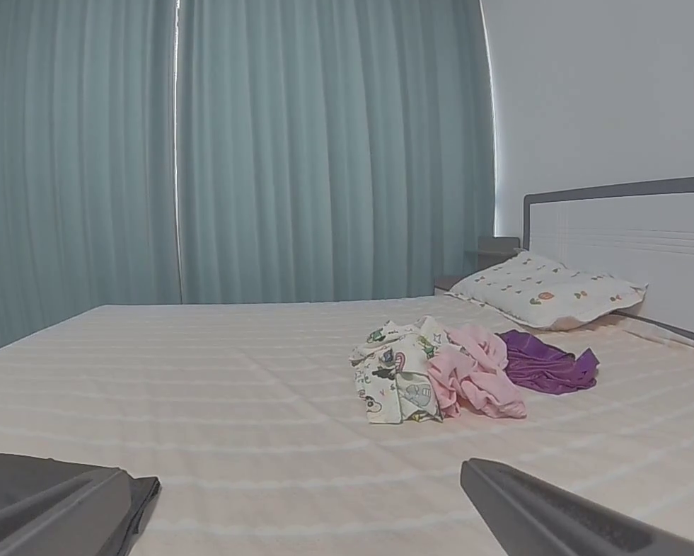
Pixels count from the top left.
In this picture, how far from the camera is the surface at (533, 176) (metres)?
About 1.66 metres.
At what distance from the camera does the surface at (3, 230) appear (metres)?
About 1.55 metres.
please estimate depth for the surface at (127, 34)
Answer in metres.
About 1.54 metres.
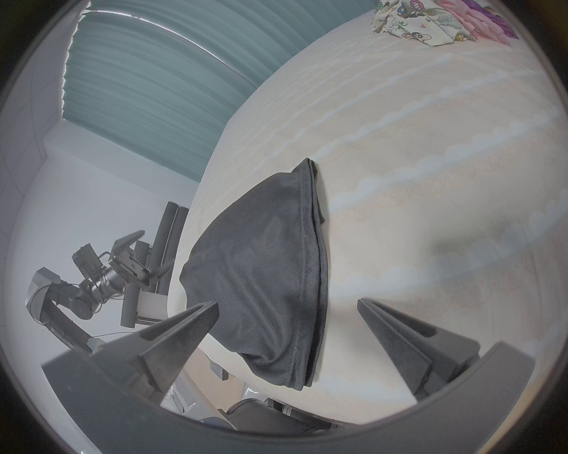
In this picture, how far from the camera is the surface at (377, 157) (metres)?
About 0.12 metres.
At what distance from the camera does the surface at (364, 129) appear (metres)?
About 0.14 metres.
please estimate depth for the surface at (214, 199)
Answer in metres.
About 0.42 metres.
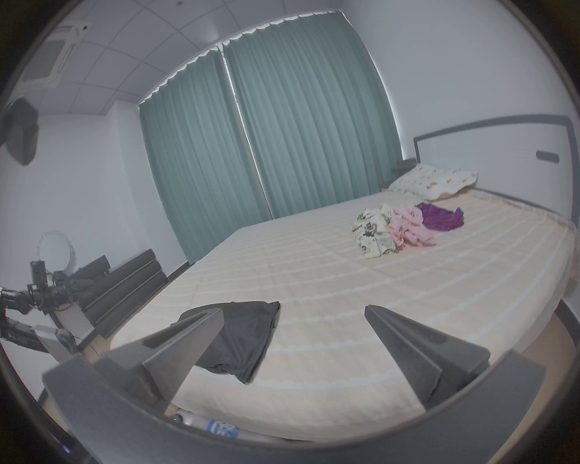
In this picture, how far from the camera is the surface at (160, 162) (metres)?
About 1.80 metres.
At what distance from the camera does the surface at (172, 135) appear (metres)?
About 1.66 metres.
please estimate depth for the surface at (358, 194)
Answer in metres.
About 1.73 metres.
